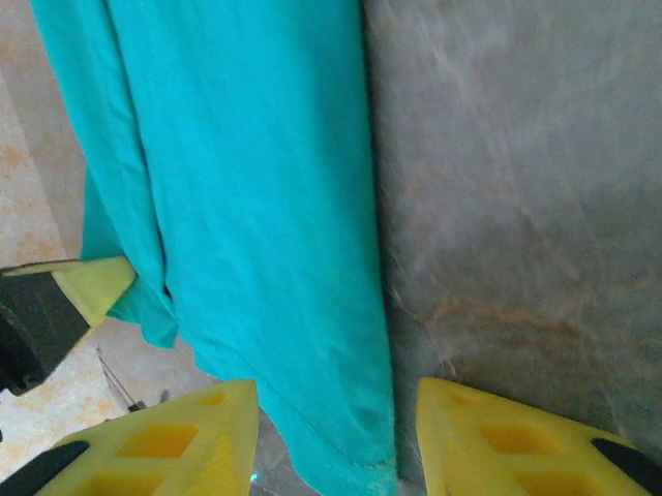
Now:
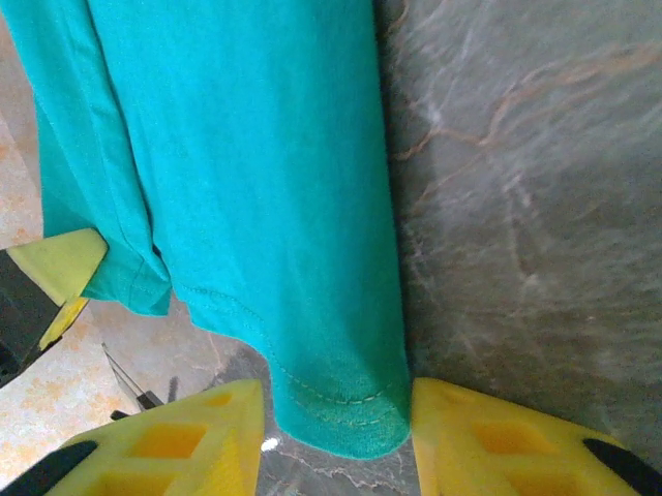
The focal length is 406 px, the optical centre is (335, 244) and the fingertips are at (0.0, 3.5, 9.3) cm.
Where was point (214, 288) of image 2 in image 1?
[220, 341]
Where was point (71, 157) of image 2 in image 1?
[106, 198]
